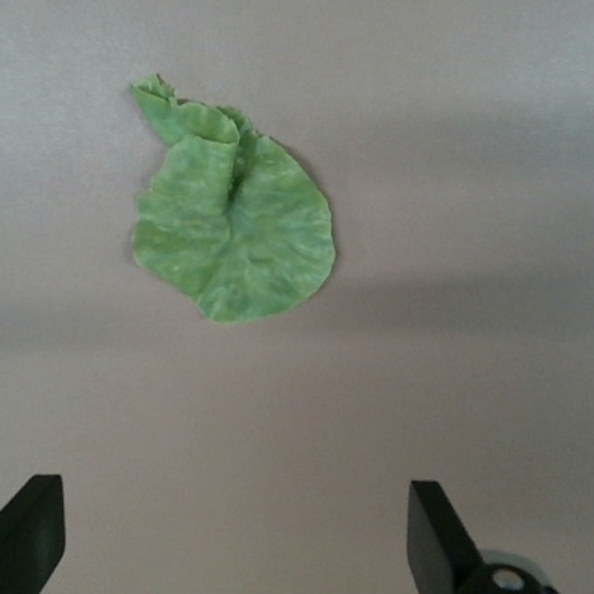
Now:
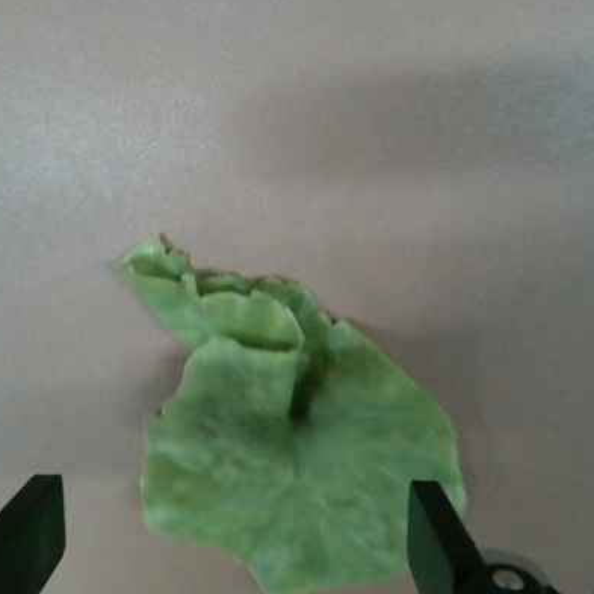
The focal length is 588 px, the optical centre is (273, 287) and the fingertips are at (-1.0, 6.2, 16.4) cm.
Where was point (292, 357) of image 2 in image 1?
[232, 147]
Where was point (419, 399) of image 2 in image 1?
[309, 186]
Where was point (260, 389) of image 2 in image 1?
[212, 169]
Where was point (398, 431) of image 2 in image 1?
[295, 209]
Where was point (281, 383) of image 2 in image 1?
[225, 165]
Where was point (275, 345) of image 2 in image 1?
[223, 141]
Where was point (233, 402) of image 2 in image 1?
[194, 179]
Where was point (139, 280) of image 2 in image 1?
[142, 96]
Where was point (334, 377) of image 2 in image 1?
[258, 168]
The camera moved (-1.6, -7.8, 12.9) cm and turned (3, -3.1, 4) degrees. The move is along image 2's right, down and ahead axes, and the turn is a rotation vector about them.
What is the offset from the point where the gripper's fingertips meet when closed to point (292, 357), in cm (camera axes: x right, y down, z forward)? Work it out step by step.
Same point in image 1: (232, 147)
Lens distortion: small
With the camera's turn undone = (232, 147) rotated by (-3, 3.1, -4) degrees = (256, 182)
Parallax in y = 182 - 357 = -175 px
Pixels from centre = 182 - 287 = -105 px
Depth = (focal length * move down - pixels from centre * move ahead) / parallax = (588 * (-7.8) - (-105) * 12.9) / (-175) = (-4586.4 - (-1354.5)) / (-175) = -3231.9 / (-175) = 18.5 cm
Right of the camera = (x - centre x) * depth / focal length = (292 - 273) * 18.5 / 588 = 0.6 cm
Down from the camera = (y - centre y) * depth / focal length = (357 - 287) * 18.5 / 588 = 2.2 cm
Offset = (right, down, depth) - fingertips = (0.6, 2.2, 18.5) - (-1.0, 6.2, 16.4) = (1.6, -4.0, 2.1) cm
Would closing now pinch that exact spot? no
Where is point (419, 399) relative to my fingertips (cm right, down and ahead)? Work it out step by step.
Same point in image 1: (309, 186)
Lens distortion: small
With the camera's turn undone = (309, 186) rotated by (-3, 3.1, -4) degrees = (335, 214)
Parallax in y = 214 - 399 = -185 px
Pixels from centre = 214 - 287 = -73 px
Depth = (focal length * move down - pixels from centre * move ahead) / parallax = (588 * (-7.8) - (-73) * 12.9) / (-185) = (-4586.4 - (-941.7)) / (-185) = -3644.7 / (-185) = 19.7 cm
Right of the camera = (x - centre x) * depth / focal length = (419 - 273) * 19.7 / 588 = 4.9 cm
Down from the camera = (y - centre y) * depth / focal length = (399 - 287) * 19.7 / 588 = 3.8 cm
Offset = (right, down, depth) - fingertips = (4.9, 3.8, 19.7) - (-1.0, 6.2, 16.4) = (5.9, -2.4, 3.3) cm
Would closing now pinch that exact spot? no
